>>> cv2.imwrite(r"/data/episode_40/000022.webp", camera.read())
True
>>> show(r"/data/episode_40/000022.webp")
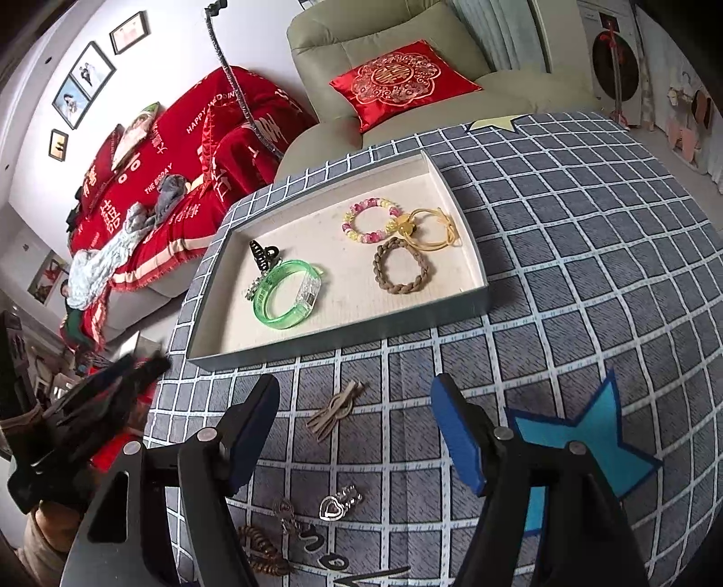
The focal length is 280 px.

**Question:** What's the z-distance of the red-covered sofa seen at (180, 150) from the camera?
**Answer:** about 1.202 m

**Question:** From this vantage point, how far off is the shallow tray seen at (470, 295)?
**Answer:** about 0.169 m

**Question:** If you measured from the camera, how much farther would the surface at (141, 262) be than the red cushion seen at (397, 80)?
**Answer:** about 0.469 m

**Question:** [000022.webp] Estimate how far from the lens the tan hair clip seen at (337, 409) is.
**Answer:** about 0.198 m

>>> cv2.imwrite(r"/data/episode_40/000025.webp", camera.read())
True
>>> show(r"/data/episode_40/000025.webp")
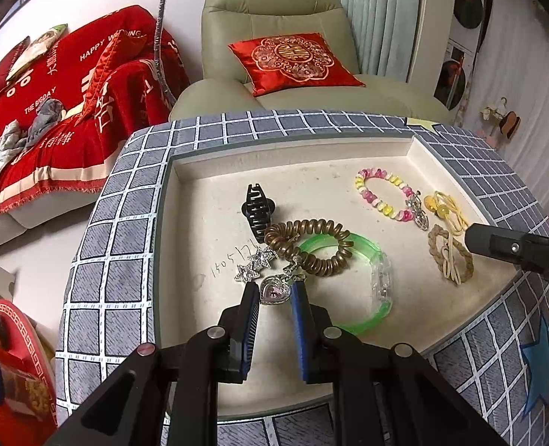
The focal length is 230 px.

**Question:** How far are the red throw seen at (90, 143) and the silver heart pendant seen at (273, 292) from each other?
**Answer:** about 0.854 m

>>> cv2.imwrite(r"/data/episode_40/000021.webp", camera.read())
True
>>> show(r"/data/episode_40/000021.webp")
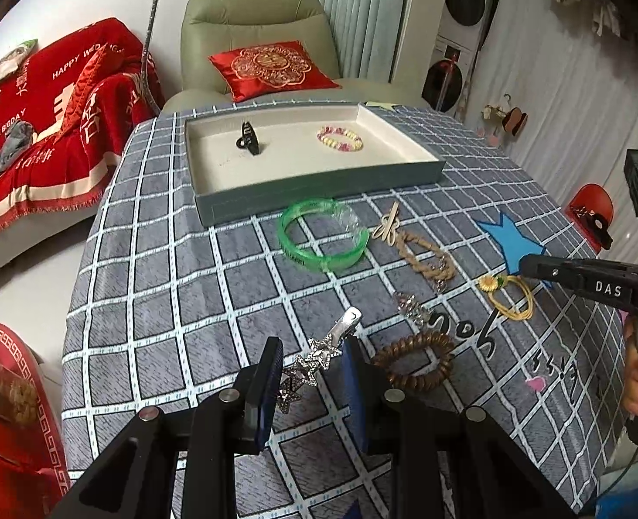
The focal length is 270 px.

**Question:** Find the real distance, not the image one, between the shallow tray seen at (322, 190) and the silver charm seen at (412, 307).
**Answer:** about 0.137 m

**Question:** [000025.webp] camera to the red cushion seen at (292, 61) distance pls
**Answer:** about 0.684 m

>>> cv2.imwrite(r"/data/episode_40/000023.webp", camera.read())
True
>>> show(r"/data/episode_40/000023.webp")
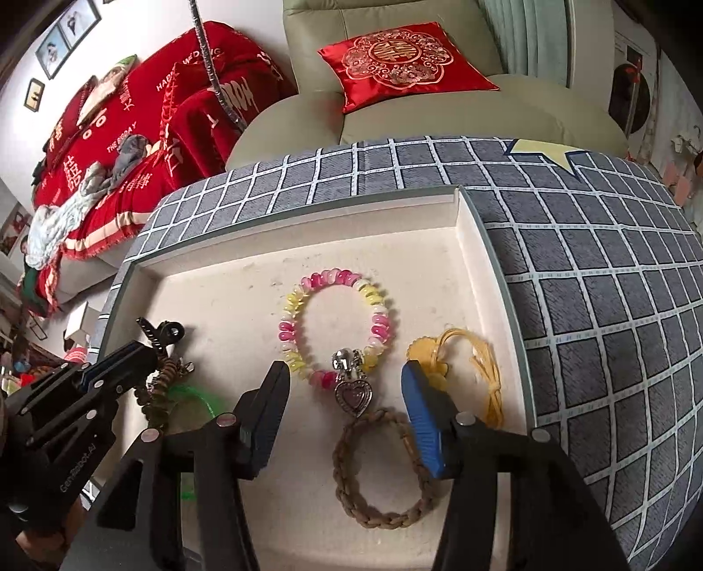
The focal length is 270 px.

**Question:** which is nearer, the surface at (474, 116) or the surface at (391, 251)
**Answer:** the surface at (391, 251)

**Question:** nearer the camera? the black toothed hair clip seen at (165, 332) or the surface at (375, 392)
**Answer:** the surface at (375, 392)

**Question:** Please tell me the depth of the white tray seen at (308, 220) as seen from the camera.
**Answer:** about 0.173 m

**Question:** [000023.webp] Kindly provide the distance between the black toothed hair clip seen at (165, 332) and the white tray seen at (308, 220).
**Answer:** about 0.131 m

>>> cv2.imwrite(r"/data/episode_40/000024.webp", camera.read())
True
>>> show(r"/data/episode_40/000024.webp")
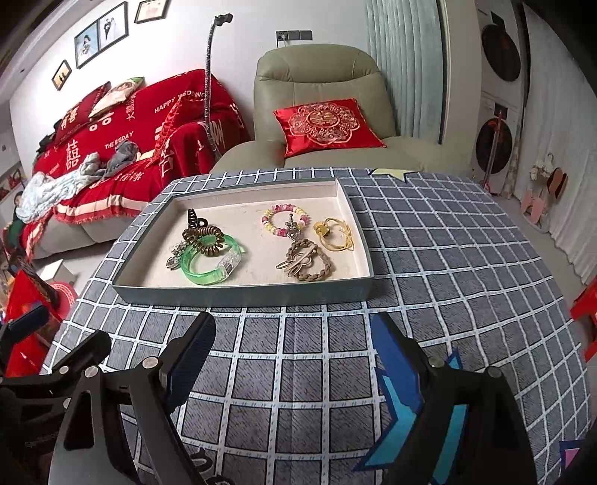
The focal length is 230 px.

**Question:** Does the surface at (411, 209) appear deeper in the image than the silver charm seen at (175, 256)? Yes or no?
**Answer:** yes

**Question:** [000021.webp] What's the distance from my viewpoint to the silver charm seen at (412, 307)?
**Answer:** about 0.189 m

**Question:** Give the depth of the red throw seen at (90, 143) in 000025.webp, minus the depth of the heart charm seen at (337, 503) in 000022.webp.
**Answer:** 0.427 m

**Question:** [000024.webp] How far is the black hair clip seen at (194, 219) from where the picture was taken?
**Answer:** about 0.307 m

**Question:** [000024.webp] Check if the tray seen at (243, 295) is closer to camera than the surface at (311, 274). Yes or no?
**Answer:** yes

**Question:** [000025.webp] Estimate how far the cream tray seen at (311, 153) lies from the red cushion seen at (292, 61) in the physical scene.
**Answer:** about 0.679 m

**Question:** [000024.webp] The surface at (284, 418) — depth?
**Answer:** about 0.143 m

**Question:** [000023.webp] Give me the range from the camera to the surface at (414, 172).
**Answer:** about 0.214 m

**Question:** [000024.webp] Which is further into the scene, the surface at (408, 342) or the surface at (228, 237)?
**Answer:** the surface at (228, 237)

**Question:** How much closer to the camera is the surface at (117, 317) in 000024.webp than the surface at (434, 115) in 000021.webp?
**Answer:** 0.367 m

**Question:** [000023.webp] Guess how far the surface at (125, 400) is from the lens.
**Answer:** about 0.167 m

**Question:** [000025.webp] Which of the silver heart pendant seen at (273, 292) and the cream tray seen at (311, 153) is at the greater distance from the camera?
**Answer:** the cream tray

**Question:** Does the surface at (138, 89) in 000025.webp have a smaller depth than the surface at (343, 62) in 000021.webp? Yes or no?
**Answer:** yes

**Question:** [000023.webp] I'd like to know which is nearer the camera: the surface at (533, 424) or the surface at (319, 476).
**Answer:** the surface at (533, 424)

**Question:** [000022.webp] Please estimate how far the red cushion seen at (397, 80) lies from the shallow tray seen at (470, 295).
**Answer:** about 0.875 m

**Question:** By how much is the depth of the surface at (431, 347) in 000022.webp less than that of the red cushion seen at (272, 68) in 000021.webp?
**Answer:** 0.627 m

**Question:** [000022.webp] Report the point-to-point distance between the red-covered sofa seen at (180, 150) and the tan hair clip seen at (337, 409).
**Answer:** about 1.743 m

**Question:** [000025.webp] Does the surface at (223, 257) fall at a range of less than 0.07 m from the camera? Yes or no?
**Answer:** no

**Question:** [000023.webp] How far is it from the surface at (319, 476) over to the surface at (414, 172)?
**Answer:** about 0.236 m

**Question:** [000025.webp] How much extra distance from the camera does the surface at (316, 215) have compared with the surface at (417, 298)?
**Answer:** about 0.050 m

